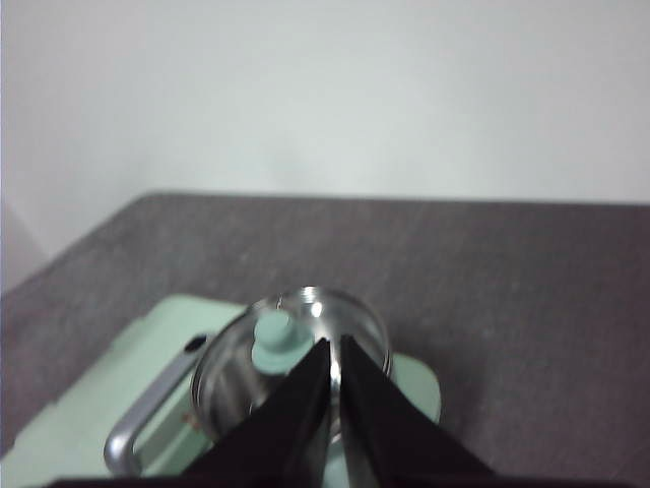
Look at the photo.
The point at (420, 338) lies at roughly 54 centimetres from the camera.
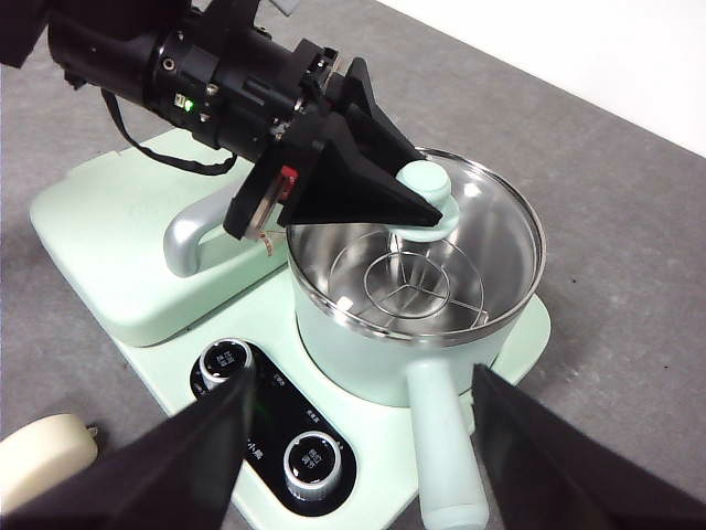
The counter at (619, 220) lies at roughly 54 centimetres from the camera.
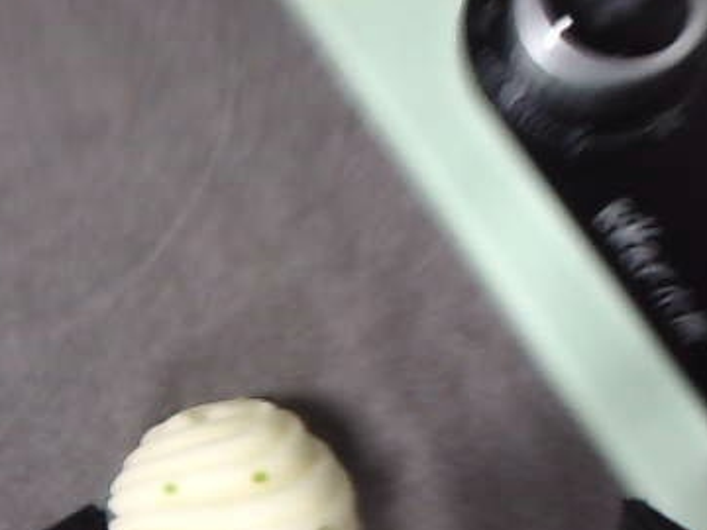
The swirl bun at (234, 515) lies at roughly 19 centimetres from the camera.
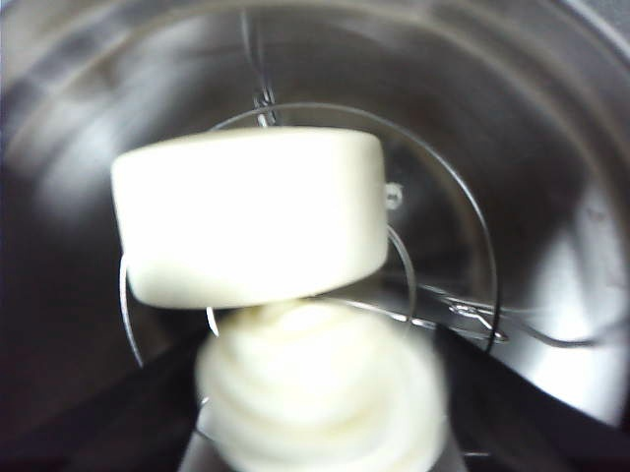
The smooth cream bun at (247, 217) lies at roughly 8 centimetres from the camera.
